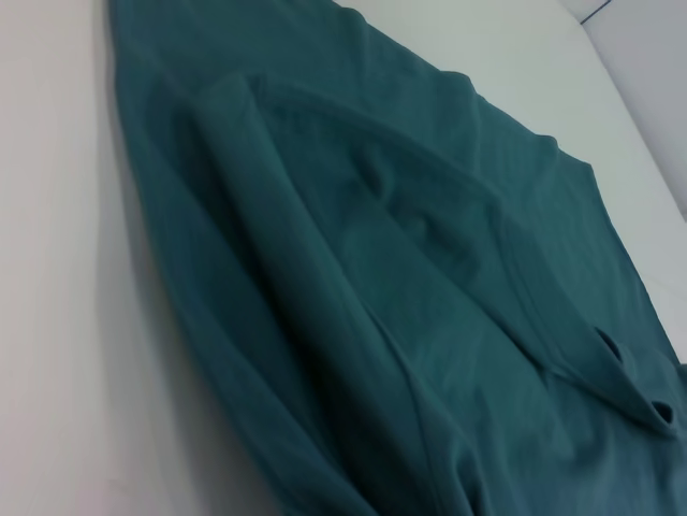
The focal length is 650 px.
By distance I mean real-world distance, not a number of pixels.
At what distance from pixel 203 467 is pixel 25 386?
2.37 inches

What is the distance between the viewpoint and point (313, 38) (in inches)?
16.37

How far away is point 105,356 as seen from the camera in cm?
20.7

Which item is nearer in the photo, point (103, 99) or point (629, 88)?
point (103, 99)

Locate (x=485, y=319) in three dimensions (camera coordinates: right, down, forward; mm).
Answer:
(85, 33, 372)

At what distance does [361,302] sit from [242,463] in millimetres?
100

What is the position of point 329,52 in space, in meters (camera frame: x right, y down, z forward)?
(-0.005, -0.135, 0.421)

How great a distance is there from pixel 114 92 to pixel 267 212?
7.8 cm

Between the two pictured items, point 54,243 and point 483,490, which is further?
point 483,490

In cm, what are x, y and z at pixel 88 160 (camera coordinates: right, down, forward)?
(-9.1, -3.7, 24.2)

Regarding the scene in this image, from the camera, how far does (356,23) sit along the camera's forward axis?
460mm

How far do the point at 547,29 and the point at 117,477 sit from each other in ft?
2.98

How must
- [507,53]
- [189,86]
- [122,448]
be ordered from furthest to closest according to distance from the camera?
[507,53] > [189,86] > [122,448]

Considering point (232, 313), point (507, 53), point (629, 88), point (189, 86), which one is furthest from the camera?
point (629, 88)

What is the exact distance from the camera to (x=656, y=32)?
3.364ft

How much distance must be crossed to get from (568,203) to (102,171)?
1.495 ft

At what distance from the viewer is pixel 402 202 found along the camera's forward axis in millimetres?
380

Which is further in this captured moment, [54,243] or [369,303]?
[369,303]

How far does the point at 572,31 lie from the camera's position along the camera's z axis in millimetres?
1038

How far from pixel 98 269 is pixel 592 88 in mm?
874

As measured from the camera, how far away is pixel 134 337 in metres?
0.22

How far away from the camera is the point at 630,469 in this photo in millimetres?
405

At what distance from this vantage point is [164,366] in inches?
8.66
